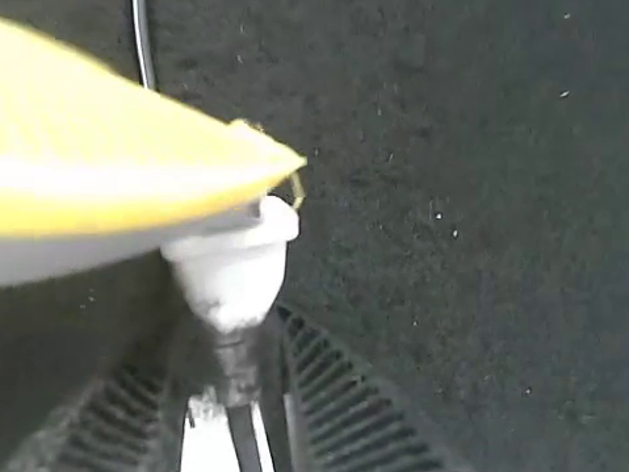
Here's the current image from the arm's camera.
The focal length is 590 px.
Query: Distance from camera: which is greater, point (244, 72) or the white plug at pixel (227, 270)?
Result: Point (244, 72) sits farther back.
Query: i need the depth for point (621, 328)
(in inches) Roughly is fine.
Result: About 10 in from the camera.
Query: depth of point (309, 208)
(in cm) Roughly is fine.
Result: Point (309, 208) sits about 21 cm away.
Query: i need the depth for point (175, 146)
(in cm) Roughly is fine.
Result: Estimated at 7 cm.
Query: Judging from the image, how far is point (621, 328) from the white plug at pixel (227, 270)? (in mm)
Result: Just about 208 mm.
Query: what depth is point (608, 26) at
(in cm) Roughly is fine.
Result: It's about 28 cm away.
